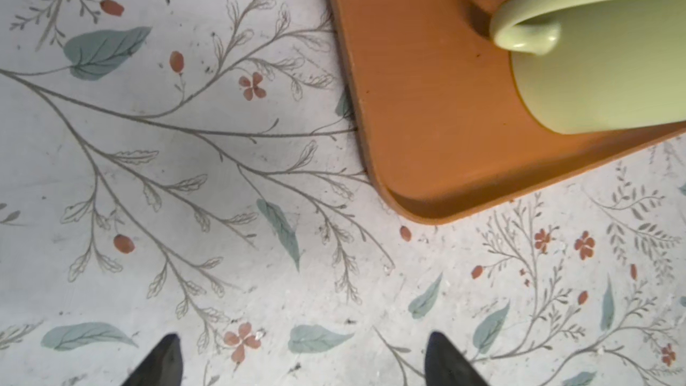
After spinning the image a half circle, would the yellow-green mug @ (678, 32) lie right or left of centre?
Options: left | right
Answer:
left
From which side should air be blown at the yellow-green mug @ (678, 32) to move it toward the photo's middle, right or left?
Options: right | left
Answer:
right
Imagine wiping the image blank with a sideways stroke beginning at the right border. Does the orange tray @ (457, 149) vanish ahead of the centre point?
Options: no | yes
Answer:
yes
